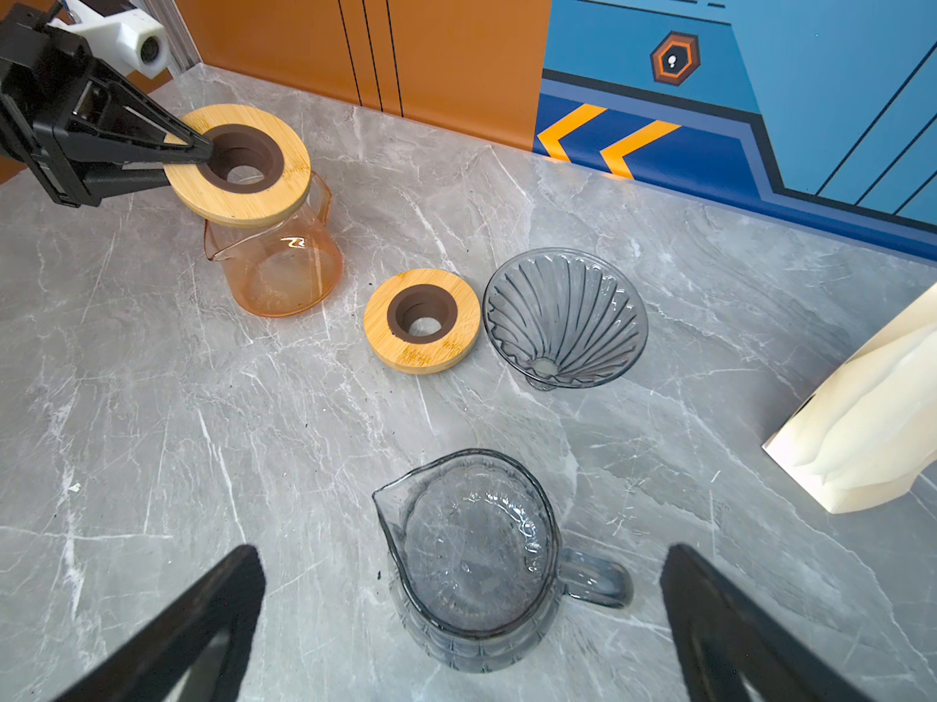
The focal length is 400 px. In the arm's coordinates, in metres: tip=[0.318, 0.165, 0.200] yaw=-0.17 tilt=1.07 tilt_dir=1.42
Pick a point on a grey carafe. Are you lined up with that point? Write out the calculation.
Grey carafe: pixel (470, 607)
Spot straight below the gripper: (470, 603)
Offset right in the picture ≈ 0.000 m
Offset up in the picture ≈ -0.002 m
Picture right, in the arm's axes = (cos(yaw), sin(yaw)) = (cos(-0.17), sin(-0.17)) = (0.986, -0.169)
Picture up, in the arm's axes = (-sin(yaw), cos(yaw)) = (0.169, 0.986)
Move = offset right × picture right + offset up × picture up = 0.000 × (0.986, -0.169) + (-0.002) × (0.169, 0.986) = (0.000, -0.002) m
New position = tip + move = (0.318, 0.165) + (0.000, -0.002) = (0.318, 0.163) m
Distance to move = √(0.000² + (-0.002)²) = 0.002 m
Lined up (within 0.02 m)? 0.002 < 0.02, so yes
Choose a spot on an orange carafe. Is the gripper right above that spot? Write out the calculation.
Orange carafe: pixel (278, 268)
Spot straight below the gripper: (470, 603)
Offset right in the picture ≈ -0.191 m
Offset up in the picture ≈ 0.269 m
Picture right, in the arm's axes = (cos(yaw), sin(yaw)) = (cos(-0.17), sin(-0.17)) = (0.986, -0.169)
Picture up, in the arm's axes = (-sin(yaw), cos(yaw)) = (0.169, 0.986)
Move = offset right × picture right + offset up × picture up = -0.191 × (0.986, -0.169) + 0.269 × (0.169, 0.986) = (-0.143, 0.298) m
New position = tip + move = (0.318, 0.165) + (-0.143, 0.298) = (0.175, 0.463) m
Distance to move = √((-0.143)² + 0.298²) = 0.331 m
Lined up (within 0.02 m)? 0.331 ≥ 0.02, so no
